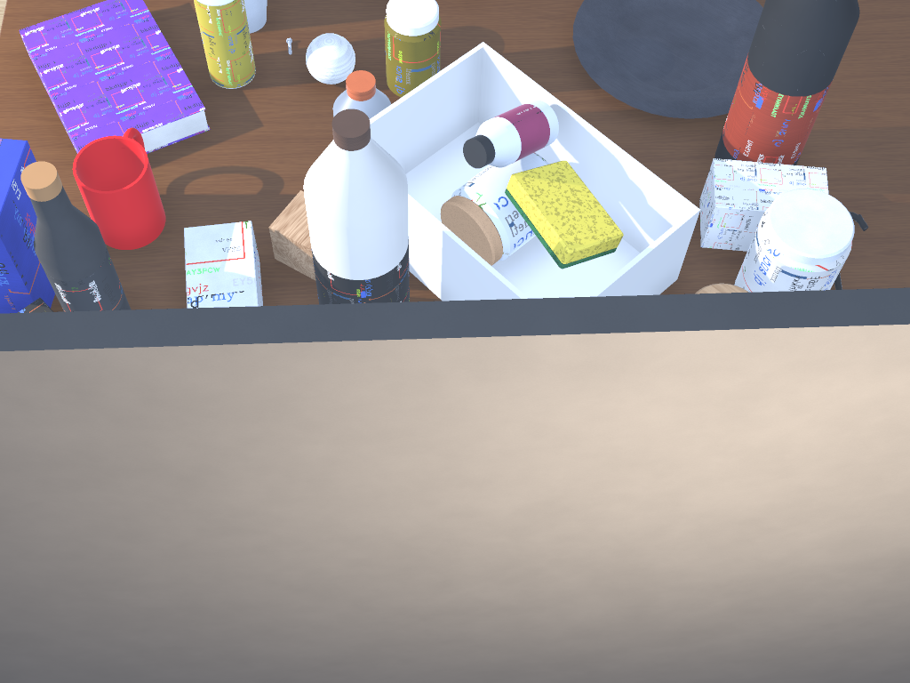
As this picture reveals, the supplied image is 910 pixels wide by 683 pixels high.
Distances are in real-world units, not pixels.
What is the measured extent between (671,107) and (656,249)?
295 millimetres

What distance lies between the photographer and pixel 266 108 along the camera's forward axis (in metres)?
1.341

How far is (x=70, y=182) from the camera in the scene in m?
1.279

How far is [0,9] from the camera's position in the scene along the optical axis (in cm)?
236.9

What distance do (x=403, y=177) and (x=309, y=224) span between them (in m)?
0.092

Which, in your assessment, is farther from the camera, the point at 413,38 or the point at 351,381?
the point at 413,38

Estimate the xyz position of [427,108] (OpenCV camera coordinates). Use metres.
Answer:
(-0.029, -0.245, 1.233)

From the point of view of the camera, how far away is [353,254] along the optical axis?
3.291 ft

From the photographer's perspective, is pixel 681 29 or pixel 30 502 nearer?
pixel 30 502

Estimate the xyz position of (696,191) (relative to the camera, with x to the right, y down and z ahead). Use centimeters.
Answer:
(26.6, -16.5, 129.4)

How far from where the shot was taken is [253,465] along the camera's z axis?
63.4cm

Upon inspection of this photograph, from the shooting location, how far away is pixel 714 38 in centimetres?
140.9

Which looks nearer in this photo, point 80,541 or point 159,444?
point 159,444

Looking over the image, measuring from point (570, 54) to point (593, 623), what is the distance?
0.742 m

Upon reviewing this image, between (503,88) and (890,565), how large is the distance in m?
0.655

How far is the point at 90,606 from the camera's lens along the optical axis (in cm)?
81.5

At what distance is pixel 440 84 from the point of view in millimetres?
1222
